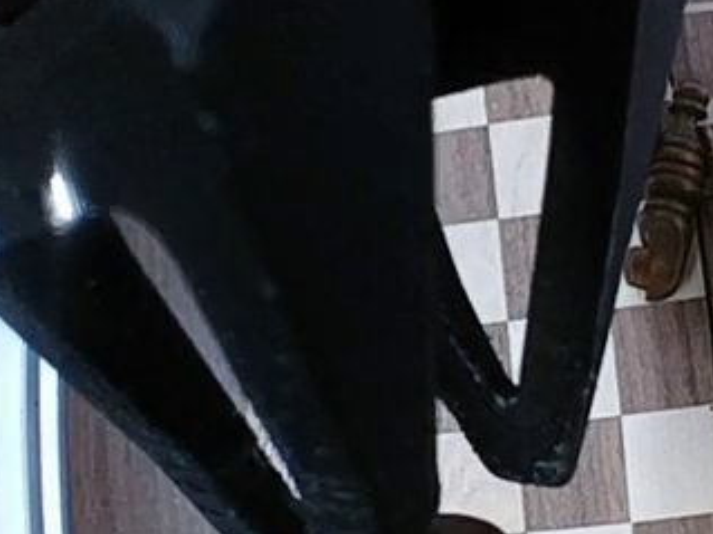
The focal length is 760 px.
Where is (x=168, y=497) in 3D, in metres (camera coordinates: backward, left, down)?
(-0.263, 0.069, 0.083)

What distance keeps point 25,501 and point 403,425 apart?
27.3 cm

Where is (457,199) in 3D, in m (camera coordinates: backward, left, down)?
(-0.227, -0.030, -0.020)

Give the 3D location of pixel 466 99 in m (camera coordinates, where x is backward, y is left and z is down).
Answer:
(-0.232, -0.034, -0.053)

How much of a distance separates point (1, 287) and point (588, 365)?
0.241ft

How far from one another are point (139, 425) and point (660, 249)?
0.156m

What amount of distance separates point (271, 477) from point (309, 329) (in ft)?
0.138

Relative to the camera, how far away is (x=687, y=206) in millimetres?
194

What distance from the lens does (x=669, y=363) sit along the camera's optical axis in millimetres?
199

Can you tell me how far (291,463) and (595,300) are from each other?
4.9 centimetres

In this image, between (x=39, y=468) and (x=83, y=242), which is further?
(x=39, y=468)

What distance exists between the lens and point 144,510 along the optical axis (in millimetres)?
265

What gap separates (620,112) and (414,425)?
0.153 ft

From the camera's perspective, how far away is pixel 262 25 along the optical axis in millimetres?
39

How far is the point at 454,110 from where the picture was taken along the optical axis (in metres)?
0.233

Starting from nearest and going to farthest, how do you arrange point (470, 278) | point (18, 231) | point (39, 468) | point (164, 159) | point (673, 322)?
point (164, 159) → point (18, 231) → point (673, 322) → point (470, 278) → point (39, 468)

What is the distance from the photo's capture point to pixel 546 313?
3.93 inches

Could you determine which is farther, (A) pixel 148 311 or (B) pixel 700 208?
(B) pixel 700 208

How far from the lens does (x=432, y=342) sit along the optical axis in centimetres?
6.1

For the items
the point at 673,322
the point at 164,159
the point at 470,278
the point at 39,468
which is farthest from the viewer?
the point at 39,468

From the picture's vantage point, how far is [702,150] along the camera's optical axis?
0.635ft

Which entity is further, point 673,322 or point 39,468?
point 39,468

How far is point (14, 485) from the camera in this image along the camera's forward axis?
283 mm
